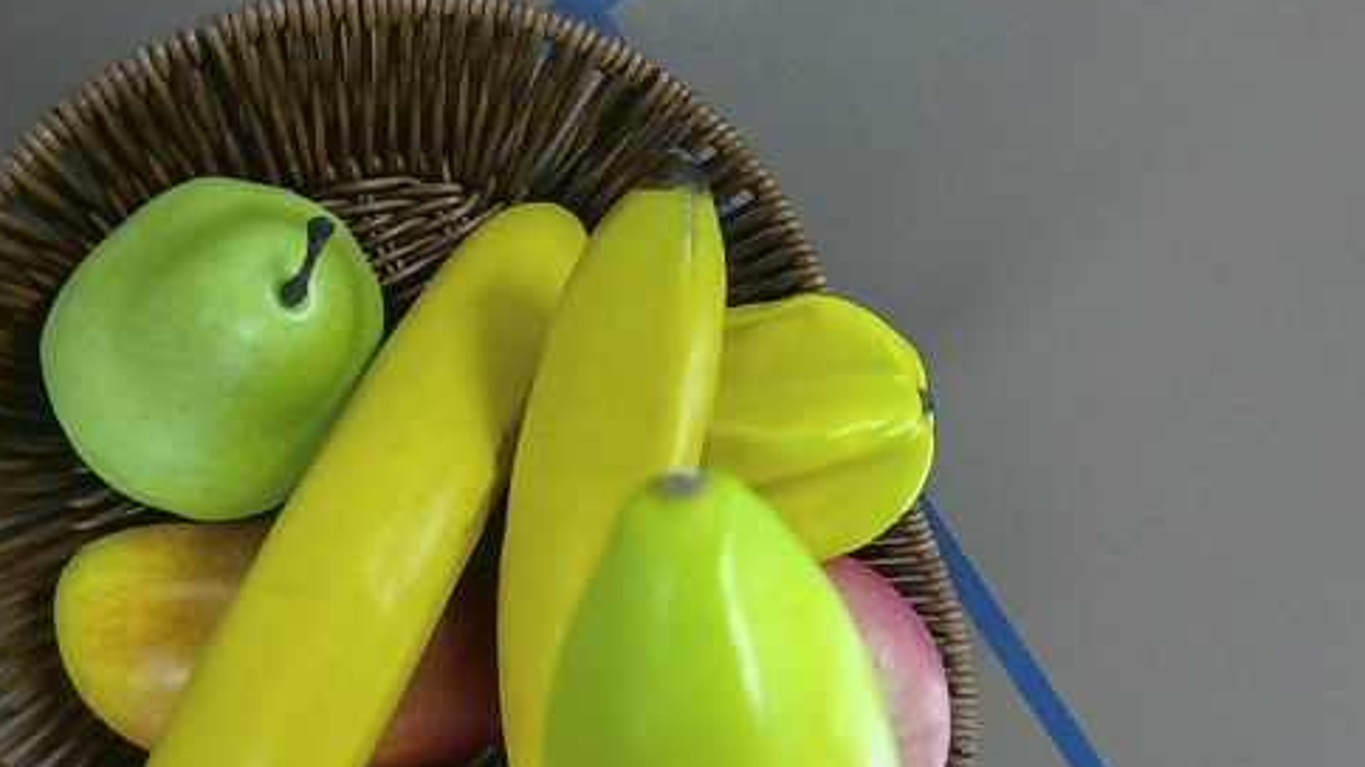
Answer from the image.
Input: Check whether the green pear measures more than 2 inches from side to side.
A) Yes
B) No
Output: A
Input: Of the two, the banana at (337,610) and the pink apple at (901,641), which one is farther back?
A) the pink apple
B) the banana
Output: A
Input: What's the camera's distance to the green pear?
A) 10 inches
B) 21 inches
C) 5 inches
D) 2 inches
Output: A
